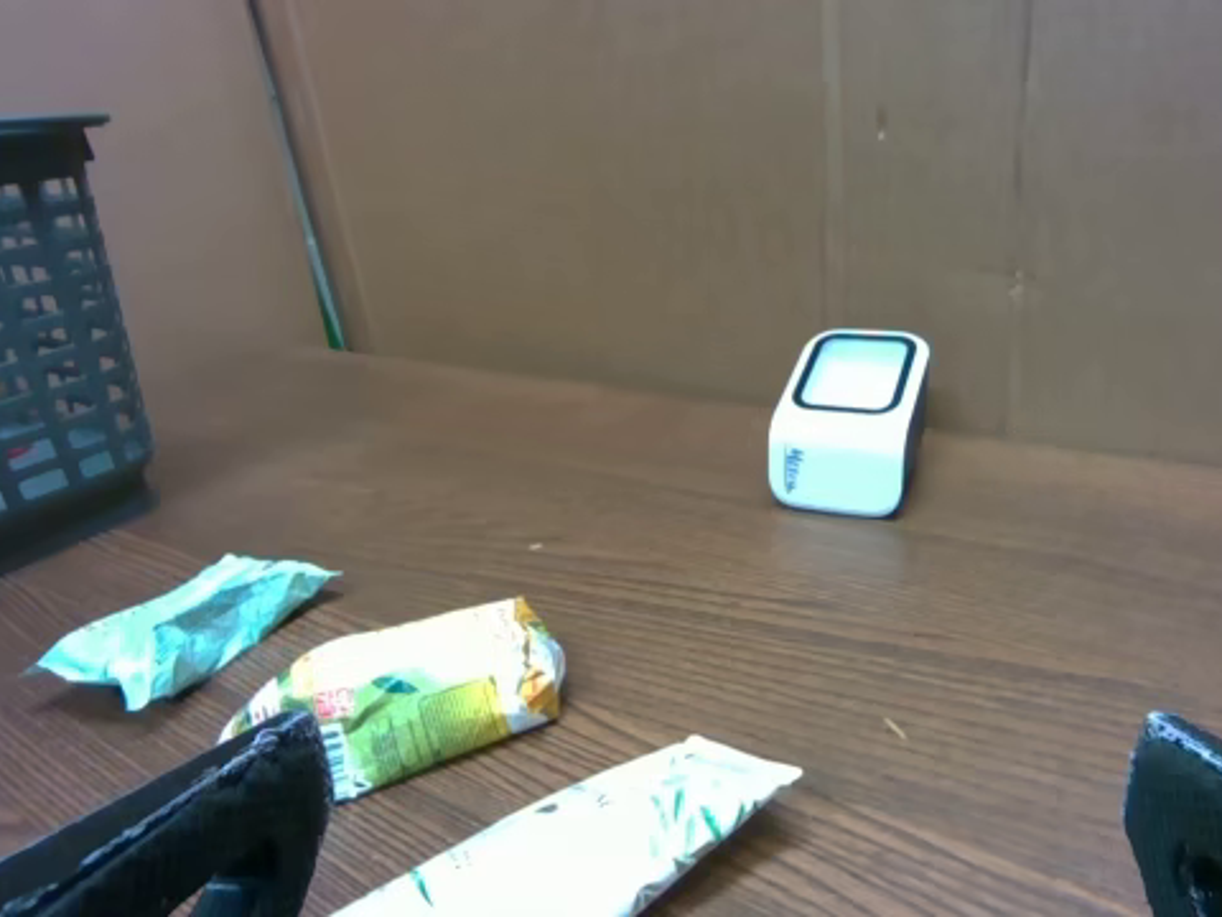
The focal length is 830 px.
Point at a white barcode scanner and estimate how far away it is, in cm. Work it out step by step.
Location: (846, 424)
Opposite edges: (774, 415), (921, 427)
Size in pixels = sqrt((921 - 774)**2 + (427 - 415)**2) = 147 px
Actual size ~ 9.5 cm
Depth = focal length * actual size / size in pixels = 830 * 9.5 / 147 = 53.6 cm
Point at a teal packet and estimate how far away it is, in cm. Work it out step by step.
Location: (161, 645)
Opposite edges: (171, 594), (210, 674)
Size in pixels = sqrt((210 - 171)**2 + (674 - 594)**2) = 89 px
Actual size ~ 4.8 cm
Depth = focal length * actual size / size in pixels = 830 * 4.8 / 89 = 44.8 cm
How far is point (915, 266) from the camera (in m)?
0.623
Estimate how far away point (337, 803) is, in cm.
34.6
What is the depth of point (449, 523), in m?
0.571
